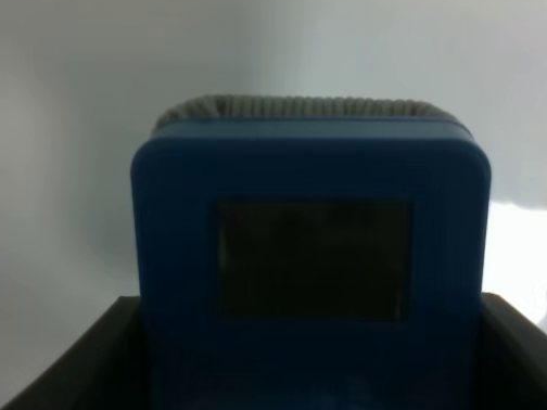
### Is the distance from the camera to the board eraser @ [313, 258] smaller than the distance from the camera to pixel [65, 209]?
yes

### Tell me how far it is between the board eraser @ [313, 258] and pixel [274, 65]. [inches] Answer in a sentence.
A string stretched from the board eraser @ [313, 258] to pixel [274, 65] would measure 3.8in.

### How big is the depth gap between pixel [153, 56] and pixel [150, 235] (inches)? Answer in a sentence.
The depth of pixel [153, 56] exceeds that of pixel [150, 235] by 3.3in.

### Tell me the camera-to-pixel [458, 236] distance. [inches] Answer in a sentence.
The depth of pixel [458, 236] is 3.9in.

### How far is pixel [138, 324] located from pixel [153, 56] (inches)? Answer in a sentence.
The estimated distance from pixel [153, 56] to pixel [138, 324] is 3.9in.

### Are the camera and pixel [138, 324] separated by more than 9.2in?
no

